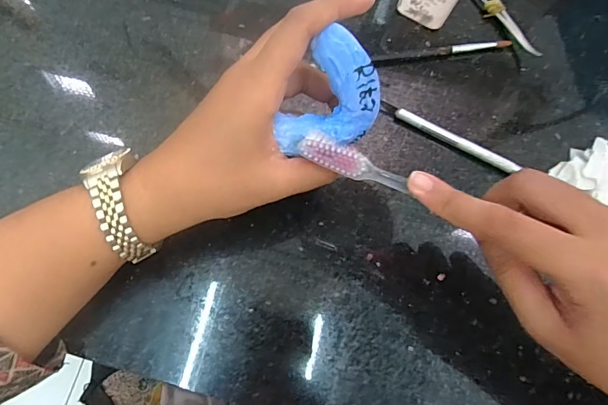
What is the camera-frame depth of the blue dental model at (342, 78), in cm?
22.2
